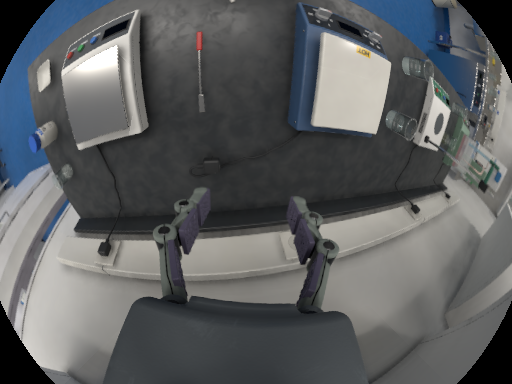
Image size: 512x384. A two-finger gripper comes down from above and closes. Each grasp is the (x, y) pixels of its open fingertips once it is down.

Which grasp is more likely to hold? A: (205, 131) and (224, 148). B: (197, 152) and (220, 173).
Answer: B

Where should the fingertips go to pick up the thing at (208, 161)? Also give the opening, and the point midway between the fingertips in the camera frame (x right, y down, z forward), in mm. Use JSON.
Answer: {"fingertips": [[196, 150], [216, 174]], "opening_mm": 82, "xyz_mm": [-122, -72, 400]}

